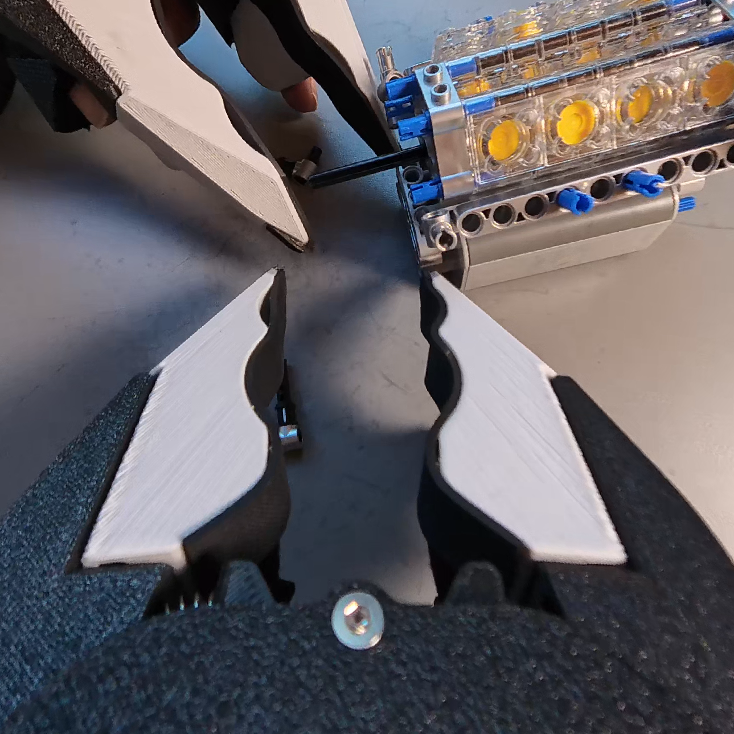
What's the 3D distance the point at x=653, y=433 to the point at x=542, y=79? 110 mm
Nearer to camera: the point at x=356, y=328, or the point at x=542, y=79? the point at x=542, y=79
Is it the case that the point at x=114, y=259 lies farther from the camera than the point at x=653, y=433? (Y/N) Y
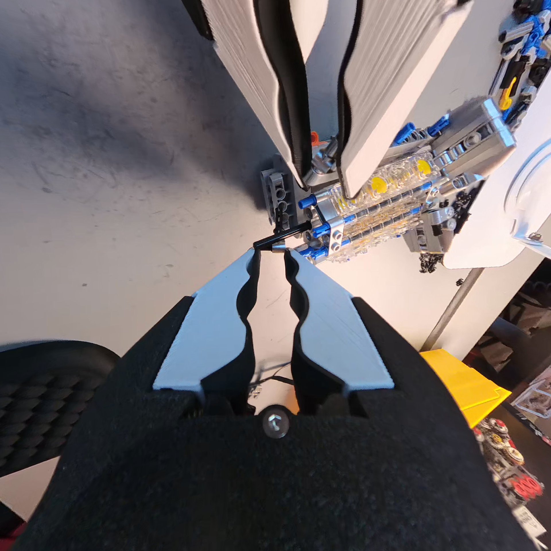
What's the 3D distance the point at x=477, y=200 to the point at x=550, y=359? 1581 mm
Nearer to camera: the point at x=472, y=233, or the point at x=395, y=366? the point at x=395, y=366
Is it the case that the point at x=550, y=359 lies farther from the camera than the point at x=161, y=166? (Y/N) Y
